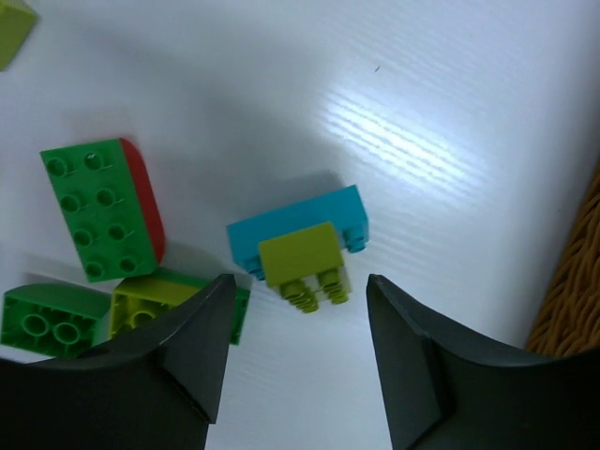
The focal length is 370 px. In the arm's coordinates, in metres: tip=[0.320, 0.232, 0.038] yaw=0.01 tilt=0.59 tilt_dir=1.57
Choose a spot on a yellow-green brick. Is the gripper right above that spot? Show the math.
Yellow-green brick: at (309, 252)
Spot straight below the gripper: (299, 283)
Offset right in the picture ≈ 0.004 m
Offset up in the picture ≈ 0.013 m
Picture right, in the arm's axes = (cos(yaw), sin(yaw)) = (cos(0.01), sin(0.01)) = (1.000, 0.010)
Picture up, in the arm's axes = (-sin(yaw), cos(yaw)) = (-0.010, 1.000)
Move = offset right × picture right + offset up × picture up = 0.004 × (1.000, 0.010) + 0.013 × (-0.010, 1.000) = (0.004, 0.013) m
New position = tip + move = (0.320, 0.232) + (0.004, 0.013) = (0.324, 0.245) m
Distance to move = √(0.004² + 0.013²) = 0.014 m
Lined up (within 0.02 m)? 0.014 < 0.02, so yes
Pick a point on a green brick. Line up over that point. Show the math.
Green brick: at (90, 177)
Spot straight below the gripper: (299, 283)
Offset right in the picture ≈ -0.092 m
Offset up in the picture ≈ 0.040 m
Picture right, in the arm's axes = (cos(yaw), sin(yaw)) = (cos(0.01), sin(0.01)) = (1.000, 0.010)
Picture up, in the arm's axes = (-sin(yaw), cos(yaw)) = (-0.010, 1.000)
Move = offset right × picture right + offset up × picture up = -0.092 × (1.000, 0.010) + 0.040 × (-0.010, 1.000) = (-0.092, 0.039) m
New position = tip + move = (0.320, 0.232) + (-0.092, 0.039) = (0.228, 0.271) m
Distance to move = √((-0.092)² + 0.039²) = 0.100 m
Lined up already (within 0.02 m)? 0.100 ≥ 0.02, so no
